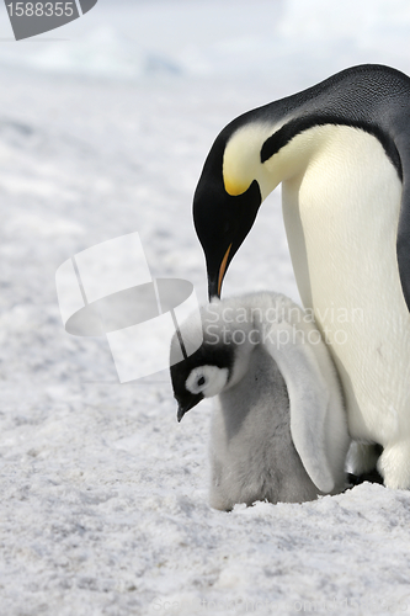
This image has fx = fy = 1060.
Compute the depth of pixel <330, 255> in camera coordinates. (in cm) Number only. Answer: 153
please estimate depth for the emperor penguin chick
(in cm) Number only. Answer: 151
What's the spatial distance between the emperor penguin chick located at <265, 403> and pixel <233, 343>? (in cm) Number only. Answer: 10
